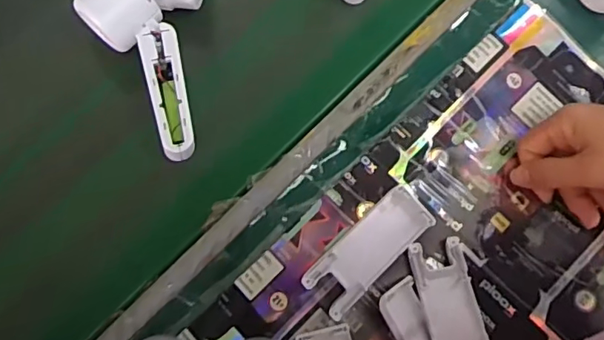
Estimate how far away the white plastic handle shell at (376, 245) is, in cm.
40.0
